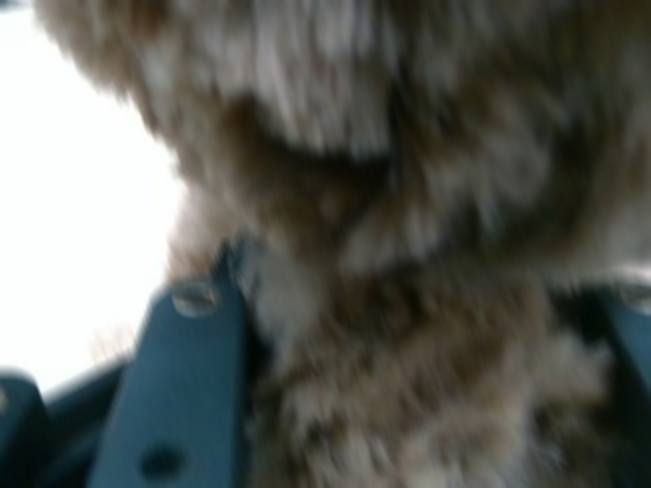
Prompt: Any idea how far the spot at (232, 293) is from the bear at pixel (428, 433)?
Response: The distance of the spot at (232, 293) from the bear at pixel (428, 433) is about 3.3 cm.

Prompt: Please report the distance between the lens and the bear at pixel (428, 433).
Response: The bear at pixel (428, 433) appears at a camera distance of 6.9 cm.

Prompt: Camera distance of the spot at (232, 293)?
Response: In this image, the depth of the spot at (232, 293) is roughly 8.0 cm.

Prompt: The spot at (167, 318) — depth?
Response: The camera is separated from the spot at (167, 318) by 7.5 cm.

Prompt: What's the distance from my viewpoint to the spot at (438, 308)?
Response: From where the picture was taken, the spot at (438, 308) is about 7.1 cm away.

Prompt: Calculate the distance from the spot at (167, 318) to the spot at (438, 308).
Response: A string stretched from the spot at (167, 318) to the spot at (438, 308) would measure 3.6 cm.

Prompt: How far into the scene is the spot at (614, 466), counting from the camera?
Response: The spot at (614, 466) appears at a camera distance of 6.7 cm.

